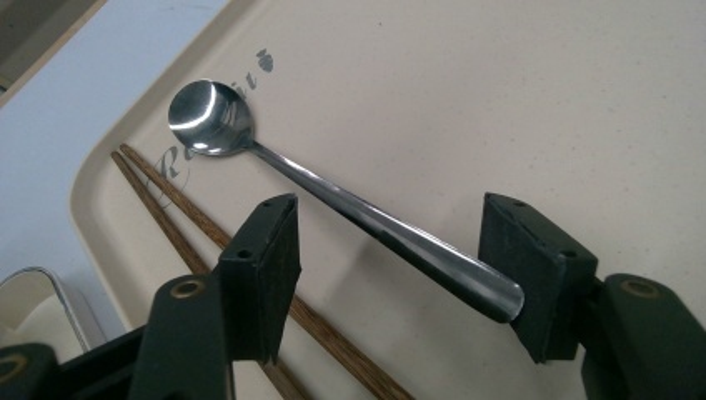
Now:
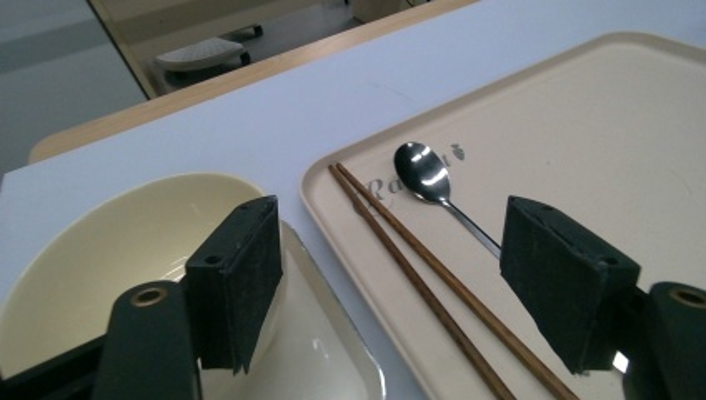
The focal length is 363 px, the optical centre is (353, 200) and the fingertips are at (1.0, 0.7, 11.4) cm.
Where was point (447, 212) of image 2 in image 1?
[253, 159]
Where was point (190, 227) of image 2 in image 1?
out of view
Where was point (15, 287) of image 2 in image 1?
out of view
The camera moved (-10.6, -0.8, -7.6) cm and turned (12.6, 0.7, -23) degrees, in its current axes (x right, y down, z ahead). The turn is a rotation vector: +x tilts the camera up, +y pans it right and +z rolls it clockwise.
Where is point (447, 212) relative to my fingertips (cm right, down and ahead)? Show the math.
Same point in image 1: (253, 159)
Lens distortion: small
Without the rotation = (253, 159) rotated by (-12.6, -0.7, 23) degrees = (258, 201)
Parallax in x = 258 - 447 = -189 px
Pixels from centre = 258 - 353 = -95 px
Depth = (focal length · move right - pixels from centre · move ahead) / parallax = (363 · (-10.6) - (-95) · (-7.6)) / (-189) = (-3847.8 - 722) / (-189) = -4569.8 / (-189) = 24.2 cm
Right of the camera = (x - centre x) · depth / focal length = (447 - 353) · 24.2 / 363 = 6.3 cm
Down from the camera = (y - centre y) · depth / focal length = (212 - 200) · 24.2 / 363 = 0.8 cm
Offset = (right, down, depth) - fingertips = (6.3, 0.8, 24.2) - (1.0, 0.7, 11.4) = (5.3, 0.1, 12.8) cm
Is that point where the fingertips would close? no
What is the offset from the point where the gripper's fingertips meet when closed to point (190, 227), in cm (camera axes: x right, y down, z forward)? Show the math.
Same point in image 1: out of view, so can't triangulate
Depth ≈ 20.8 cm
Right of the camera = (x - centre x) · depth / focal length = (190 - 353) · 20.8 / 363 = -9.3 cm
Down from the camera = (y - centre y) · depth / focal length = (227 - 200) · 20.8 / 363 = 1.5 cm
Offset = (right, down, depth) - fingertips = (-9.3, 1.5, 20.8) - (1.0, 0.7, 11.4) = (-10.3, 0.8, 9.4) cm
Is that point where the fingertips would close? no
